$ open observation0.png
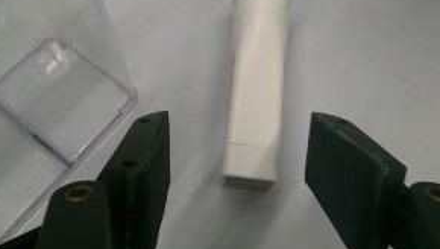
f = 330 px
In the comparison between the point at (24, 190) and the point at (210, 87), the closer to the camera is the point at (24, 190).
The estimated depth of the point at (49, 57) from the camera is 15.3 cm.
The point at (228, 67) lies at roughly 15.3 cm from the camera.
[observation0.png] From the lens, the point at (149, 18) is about 16.5 cm away.
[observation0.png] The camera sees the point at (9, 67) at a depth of 15.0 cm.
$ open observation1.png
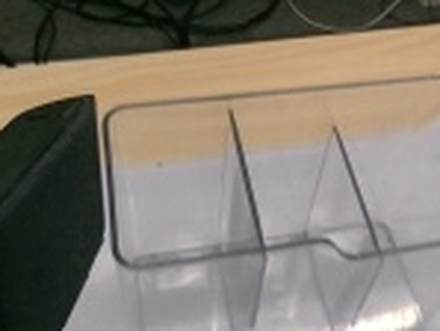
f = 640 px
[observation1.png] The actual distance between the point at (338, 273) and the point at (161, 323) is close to 6.3 cm.
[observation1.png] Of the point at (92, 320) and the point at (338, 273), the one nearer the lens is the point at (338, 273).
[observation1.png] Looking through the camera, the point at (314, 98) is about 23.2 cm away.
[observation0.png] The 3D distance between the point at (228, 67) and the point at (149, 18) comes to 4.8 cm.
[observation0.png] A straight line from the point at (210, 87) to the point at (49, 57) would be 7.7 cm long.
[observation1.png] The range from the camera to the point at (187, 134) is 23.8 cm.
